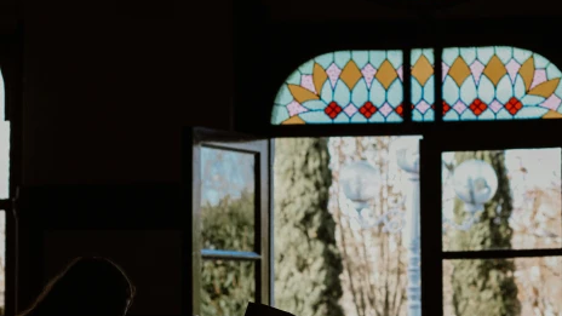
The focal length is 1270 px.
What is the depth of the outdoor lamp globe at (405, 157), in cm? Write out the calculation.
Edges: (409, 138), (409, 175)
Physical size ≈ 32.2 cm
Size in the image = 175 - 138 = 37 px
Distance = focal length × physical size / size in the image = 1270 × 32.2 / 37 = 1105.2 cm
